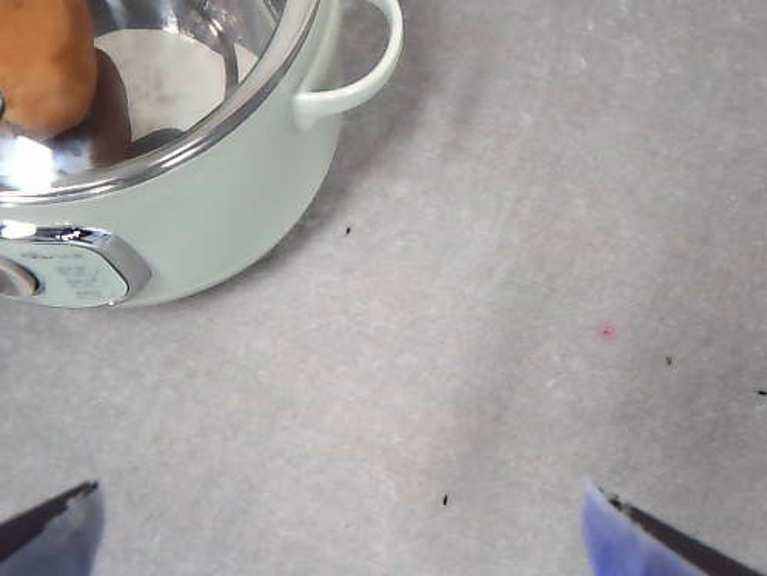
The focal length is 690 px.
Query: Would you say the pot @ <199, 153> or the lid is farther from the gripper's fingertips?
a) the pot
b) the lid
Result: b
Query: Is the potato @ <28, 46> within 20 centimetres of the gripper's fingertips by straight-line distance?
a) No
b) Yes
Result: a
